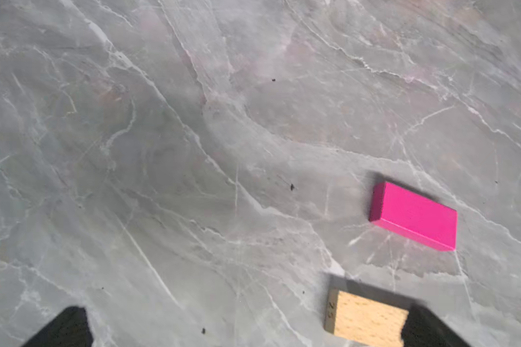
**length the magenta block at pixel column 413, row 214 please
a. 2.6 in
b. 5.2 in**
a

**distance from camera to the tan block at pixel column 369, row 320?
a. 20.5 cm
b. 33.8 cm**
a

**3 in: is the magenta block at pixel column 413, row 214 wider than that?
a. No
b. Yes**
a

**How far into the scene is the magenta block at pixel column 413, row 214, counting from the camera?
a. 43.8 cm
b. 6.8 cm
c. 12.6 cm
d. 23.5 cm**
d

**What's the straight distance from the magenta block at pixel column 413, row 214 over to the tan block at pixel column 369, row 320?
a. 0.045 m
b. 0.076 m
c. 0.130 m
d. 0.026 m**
b

